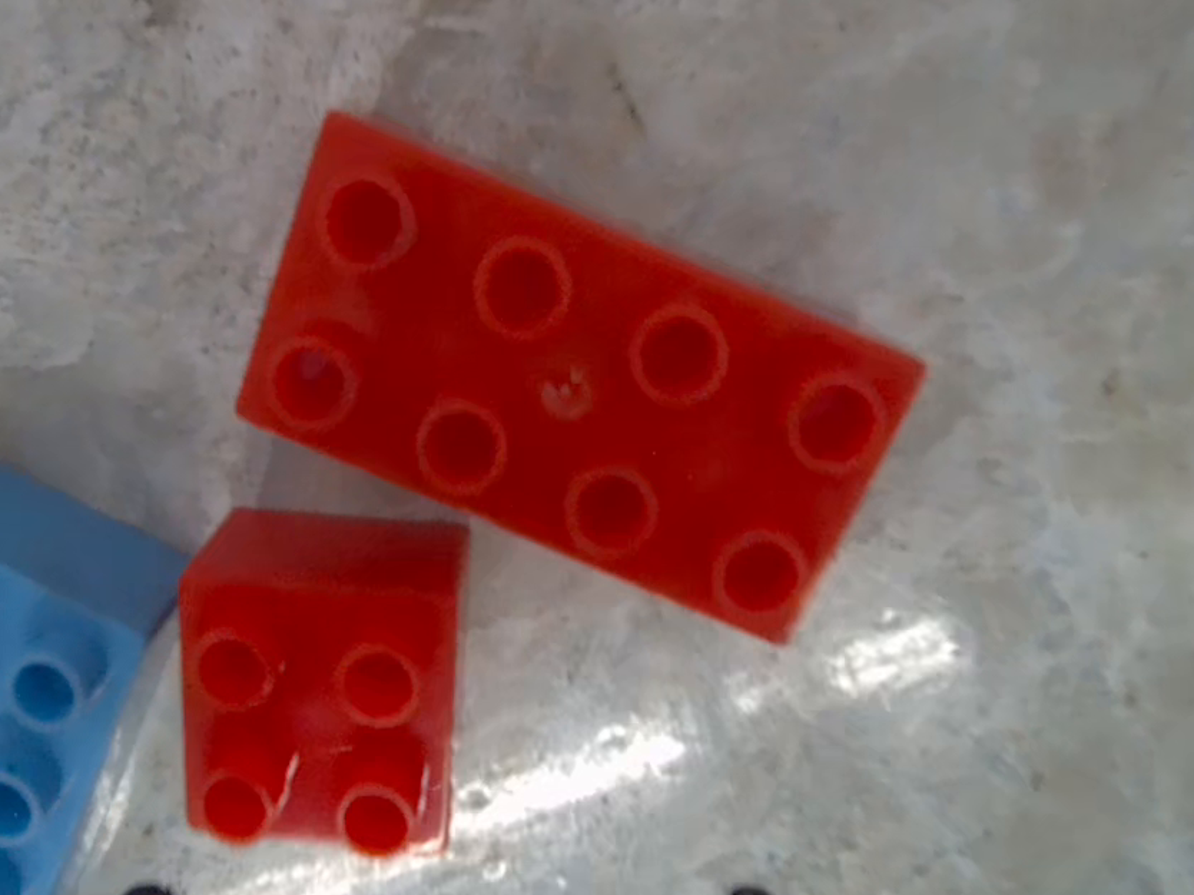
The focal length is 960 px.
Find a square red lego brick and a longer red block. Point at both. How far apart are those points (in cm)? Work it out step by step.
Square red lego brick: at (318, 600), depth ≈ 10.5 cm
Longer red block: at (518, 363), depth ≈ 9.7 cm
Gap in the image plane ≈ 3.2 cm
Depth gap = 10.5 - 9.7 = 0.8 cm
Total distance = sqrt(gap in the image plane^2 + depth gap^2) = sqrt(3.2^2 + 0.8^2) = 3.3 cm
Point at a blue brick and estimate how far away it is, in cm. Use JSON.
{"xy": [23, 594], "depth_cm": 11.1}
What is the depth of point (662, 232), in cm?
11.3
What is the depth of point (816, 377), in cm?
9.3
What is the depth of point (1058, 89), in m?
0.105
